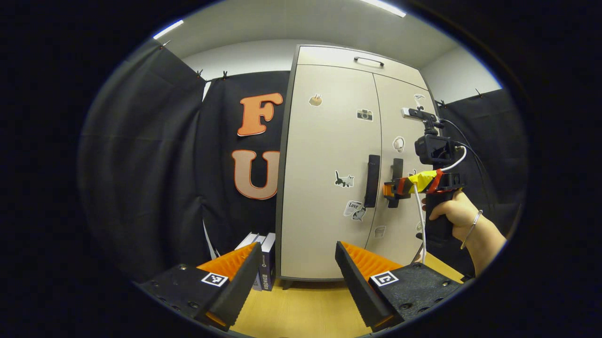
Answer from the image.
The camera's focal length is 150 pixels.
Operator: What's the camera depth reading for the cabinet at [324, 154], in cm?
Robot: 38.4 centimetres
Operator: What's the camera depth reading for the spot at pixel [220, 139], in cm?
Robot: 87.0 centimetres
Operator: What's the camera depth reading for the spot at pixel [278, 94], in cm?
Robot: 83.1 centimetres
